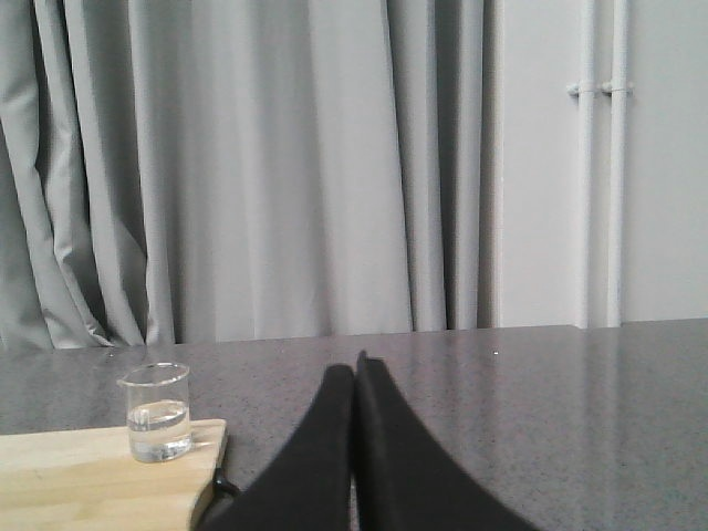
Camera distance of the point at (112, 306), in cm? Approx. 76.4 cm
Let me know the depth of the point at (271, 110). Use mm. Approx. 759 mm
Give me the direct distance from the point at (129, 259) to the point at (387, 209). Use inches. Approx. 14.6 in
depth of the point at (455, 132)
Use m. Approx. 0.792 m
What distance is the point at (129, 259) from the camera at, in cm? Approx. 76.7 cm
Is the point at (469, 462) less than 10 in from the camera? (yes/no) No
